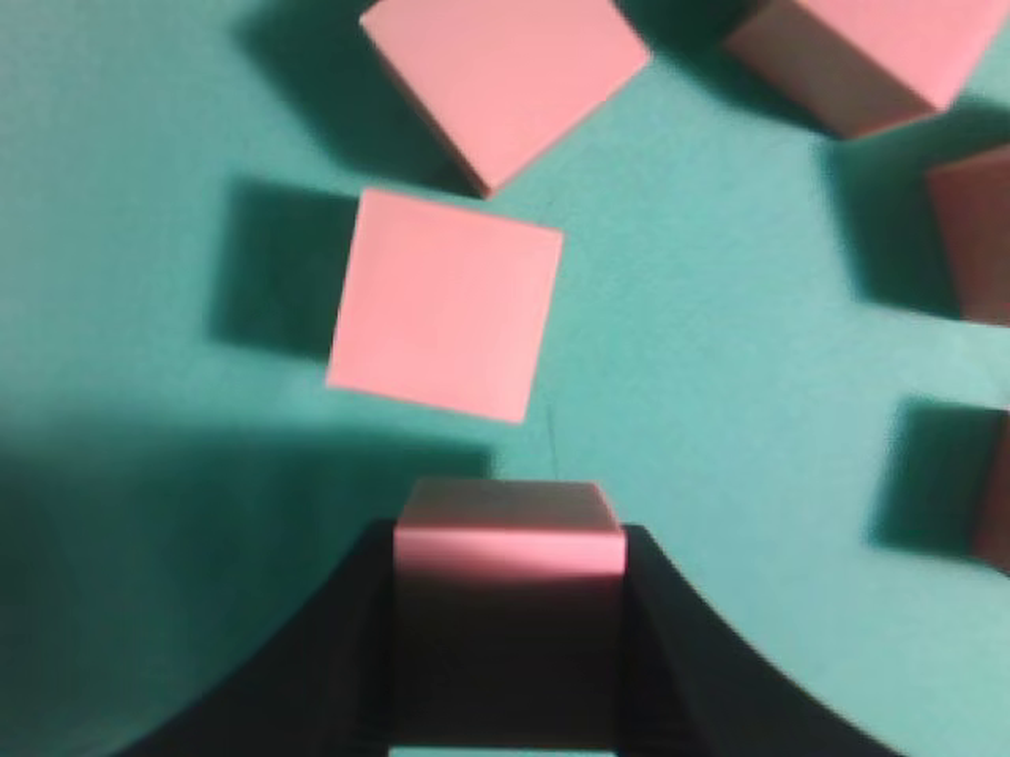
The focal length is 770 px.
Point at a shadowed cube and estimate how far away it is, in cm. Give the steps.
Location: (510, 568)
Opposite edges: (394, 611), (619, 616)
Size in the image = √((619 − 394)² + (616 − 611)²) = 225 px
True size ≈ 2.9 cm
Distance from the camera = focal length × true size / size in the image = 770 × 2.9 / 225 = 9.9 cm
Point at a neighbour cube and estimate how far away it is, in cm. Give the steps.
Location: (969, 190)
Opposite edges: (968, 158), (968, 319)
Size in the image = 319 − 158 = 161 px
True size ≈ 3.1 cm
Distance from the camera = focal length × true size / size in the image = 770 × 3.1 / 161 = 14.8 cm
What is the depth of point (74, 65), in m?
0.137
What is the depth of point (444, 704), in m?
0.101
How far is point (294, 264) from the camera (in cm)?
14.0
